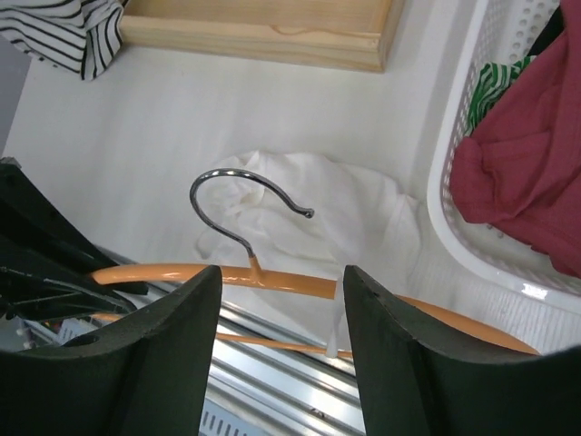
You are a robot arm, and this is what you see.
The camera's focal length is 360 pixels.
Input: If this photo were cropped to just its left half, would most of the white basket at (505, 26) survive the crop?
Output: no
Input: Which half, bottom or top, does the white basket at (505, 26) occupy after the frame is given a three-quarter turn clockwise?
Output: top
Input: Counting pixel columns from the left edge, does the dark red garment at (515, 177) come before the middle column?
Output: no
